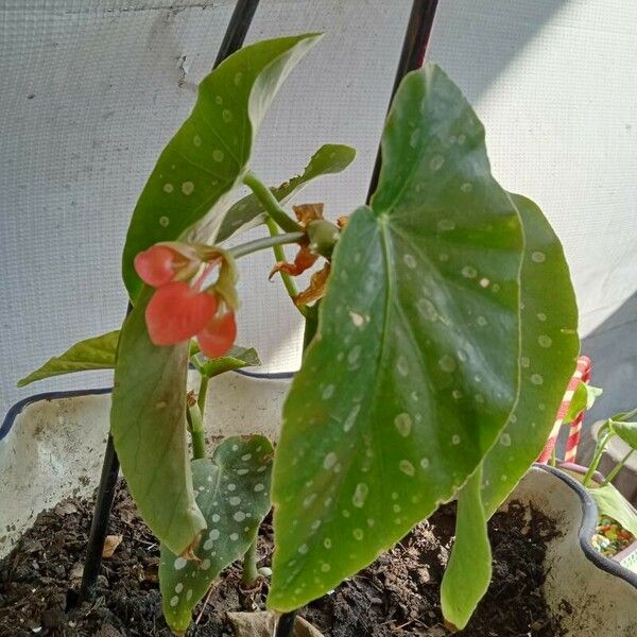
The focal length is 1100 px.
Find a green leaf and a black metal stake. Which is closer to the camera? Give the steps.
Green leaf: pixel (400, 349), depth ≈ 35.4 cm
Black metal stake: pixel (99, 523), depth ≈ 48.1 cm
Depths: 35.4 < 48.1
Answer: green leaf
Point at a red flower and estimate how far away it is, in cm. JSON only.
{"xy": [177, 313], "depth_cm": 33.3}
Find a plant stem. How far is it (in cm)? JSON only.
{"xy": [285, 274], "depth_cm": 44.4}
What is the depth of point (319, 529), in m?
0.349
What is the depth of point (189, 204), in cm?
38.1
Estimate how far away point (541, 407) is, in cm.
42.5
